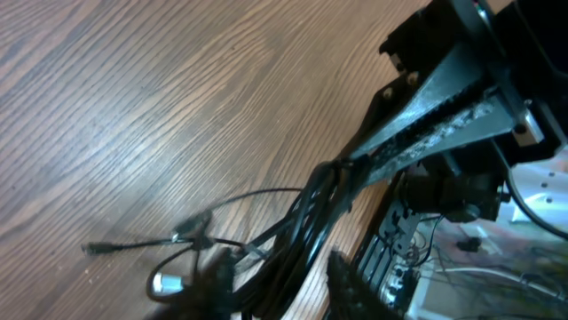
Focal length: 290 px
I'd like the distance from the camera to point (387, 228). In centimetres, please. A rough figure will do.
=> 45 centimetres
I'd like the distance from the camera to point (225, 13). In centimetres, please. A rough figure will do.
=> 40 centimetres
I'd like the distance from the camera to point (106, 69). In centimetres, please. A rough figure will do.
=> 32 centimetres
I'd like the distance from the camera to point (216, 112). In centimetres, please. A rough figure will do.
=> 38 centimetres
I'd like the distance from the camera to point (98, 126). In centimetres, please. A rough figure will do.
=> 31 centimetres
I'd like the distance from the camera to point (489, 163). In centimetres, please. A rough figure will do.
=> 17 centimetres
